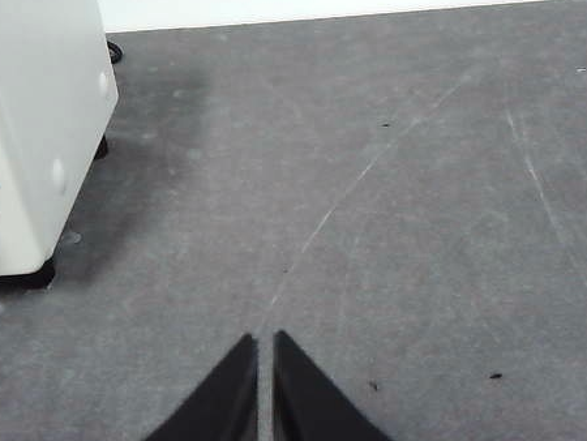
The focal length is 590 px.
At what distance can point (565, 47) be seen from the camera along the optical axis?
0.570 meters

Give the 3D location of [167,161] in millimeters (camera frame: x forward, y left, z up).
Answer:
(423, 92, 43)

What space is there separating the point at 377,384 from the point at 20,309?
18.5cm

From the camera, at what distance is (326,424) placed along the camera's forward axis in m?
0.084

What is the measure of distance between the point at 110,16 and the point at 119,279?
1.443ft

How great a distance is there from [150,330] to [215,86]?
302 mm

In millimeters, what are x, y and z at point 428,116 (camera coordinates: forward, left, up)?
(465, -105, 81)

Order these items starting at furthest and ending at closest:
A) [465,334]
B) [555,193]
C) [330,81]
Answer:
[330,81]
[555,193]
[465,334]

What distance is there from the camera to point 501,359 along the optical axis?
0.266m

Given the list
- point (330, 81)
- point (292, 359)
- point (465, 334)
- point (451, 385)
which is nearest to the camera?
point (292, 359)

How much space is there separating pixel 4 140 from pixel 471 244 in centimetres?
24.3

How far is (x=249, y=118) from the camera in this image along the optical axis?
0.477 meters

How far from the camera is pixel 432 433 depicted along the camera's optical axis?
0.237 meters

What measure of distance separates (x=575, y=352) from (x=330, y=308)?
4.32 inches

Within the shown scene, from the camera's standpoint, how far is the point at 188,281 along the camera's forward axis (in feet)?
1.033

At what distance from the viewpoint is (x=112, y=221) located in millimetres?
364

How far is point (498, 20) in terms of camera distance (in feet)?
2.112

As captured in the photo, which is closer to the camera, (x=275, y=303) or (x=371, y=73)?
(x=275, y=303)

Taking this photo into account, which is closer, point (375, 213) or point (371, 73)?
point (375, 213)

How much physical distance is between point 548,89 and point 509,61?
0.065 m

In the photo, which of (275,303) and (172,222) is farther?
(172,222)

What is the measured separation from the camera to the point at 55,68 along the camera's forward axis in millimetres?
302

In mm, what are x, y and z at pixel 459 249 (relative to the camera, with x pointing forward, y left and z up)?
(330, -91, -16)
